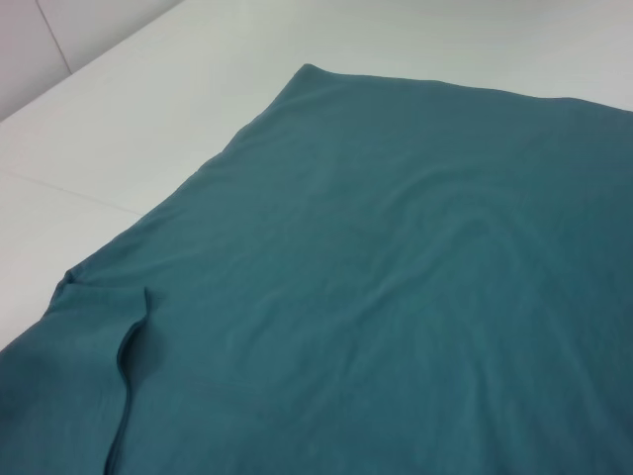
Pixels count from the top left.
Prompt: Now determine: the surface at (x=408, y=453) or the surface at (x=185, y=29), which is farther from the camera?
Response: the surface at (x=185, y=29)

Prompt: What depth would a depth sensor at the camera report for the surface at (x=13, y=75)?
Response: approximately 82.1cm

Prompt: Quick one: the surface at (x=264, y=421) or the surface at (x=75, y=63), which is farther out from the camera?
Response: the surface at (x=75, y=63)

